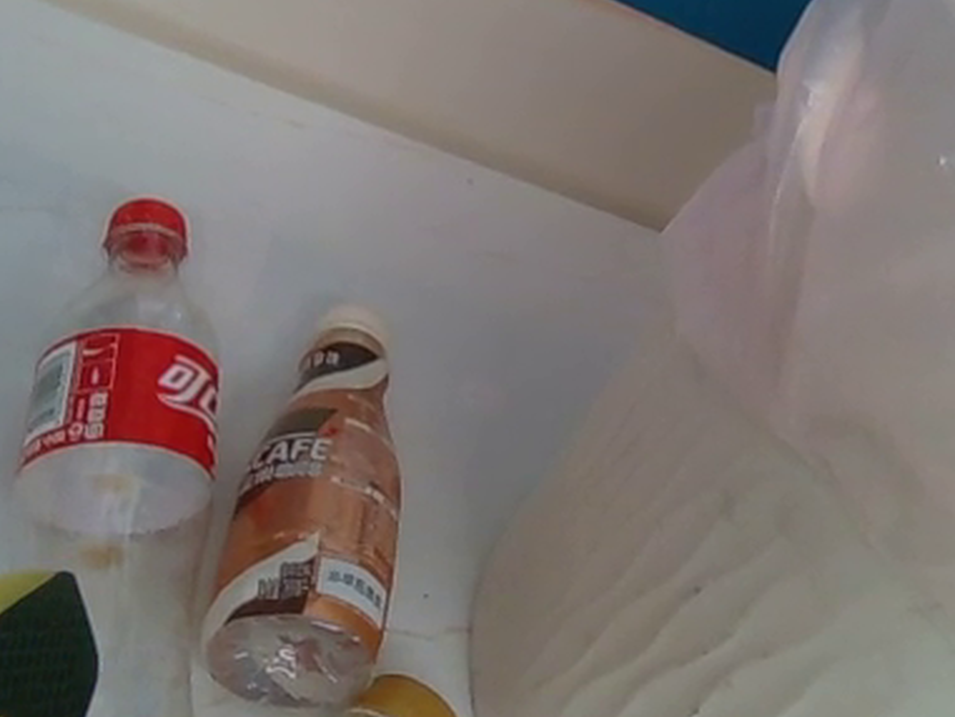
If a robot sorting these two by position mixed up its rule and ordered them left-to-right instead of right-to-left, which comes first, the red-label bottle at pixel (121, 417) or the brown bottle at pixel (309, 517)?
The red-label bottle.
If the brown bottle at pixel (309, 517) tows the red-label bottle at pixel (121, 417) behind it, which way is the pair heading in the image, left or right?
Right.
